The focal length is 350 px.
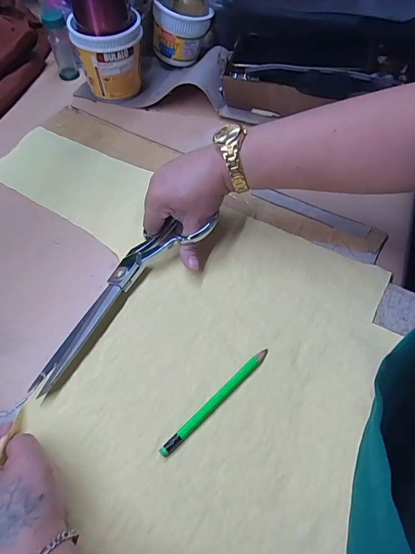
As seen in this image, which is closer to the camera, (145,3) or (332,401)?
(332,401)

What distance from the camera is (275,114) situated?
49.3 centimetres

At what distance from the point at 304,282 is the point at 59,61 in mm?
498

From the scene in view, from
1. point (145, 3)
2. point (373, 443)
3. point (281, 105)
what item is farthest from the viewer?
point (145, 3)

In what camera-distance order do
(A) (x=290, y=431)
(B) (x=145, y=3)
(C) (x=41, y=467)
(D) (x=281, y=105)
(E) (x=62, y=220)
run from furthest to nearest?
(B) (x=145, y=3) → (D) (x=281, y=105) → (E) (x=62, y=220) → (A) (x=290, y=431) → (C) (x=41, y=467)

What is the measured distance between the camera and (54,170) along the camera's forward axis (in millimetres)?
432

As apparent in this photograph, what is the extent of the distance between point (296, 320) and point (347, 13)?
1.280 ft

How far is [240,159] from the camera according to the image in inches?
12.37

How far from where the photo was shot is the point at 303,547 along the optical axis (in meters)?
0.247

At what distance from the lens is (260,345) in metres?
0.325

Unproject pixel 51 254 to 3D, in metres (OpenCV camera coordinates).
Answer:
(-0.168, -0.024, 0.376)

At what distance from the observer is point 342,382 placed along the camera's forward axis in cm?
30.2

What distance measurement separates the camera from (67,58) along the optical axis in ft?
1.745

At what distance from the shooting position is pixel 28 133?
47.0cm

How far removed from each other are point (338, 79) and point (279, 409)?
14.50 inches

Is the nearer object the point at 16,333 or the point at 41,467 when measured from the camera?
the point at 41,467

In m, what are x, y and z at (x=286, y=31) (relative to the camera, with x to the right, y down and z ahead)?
(0.109, -0.338, 0.490)

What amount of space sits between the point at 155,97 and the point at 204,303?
341 millimetres

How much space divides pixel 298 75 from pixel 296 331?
0.303m

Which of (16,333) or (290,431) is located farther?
(16,333)

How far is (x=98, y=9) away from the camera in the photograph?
416mm

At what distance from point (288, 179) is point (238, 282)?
110 millimetres

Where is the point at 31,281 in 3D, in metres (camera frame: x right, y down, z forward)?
(-0.180, 0.005, 0.358)
